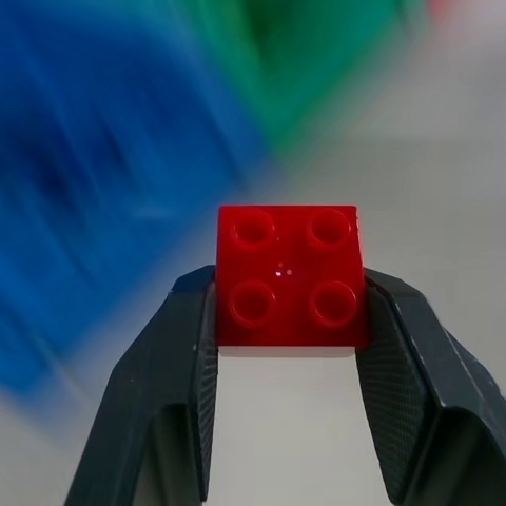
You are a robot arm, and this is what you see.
Operator: Jaw opening for the red block seen at (289, 266) in mm? Digits only.
Robot: 32
Operator: If I'm looking through this camera, how far away is the red block seen at (289, 266) in mm? Digits only.
Robot: 91
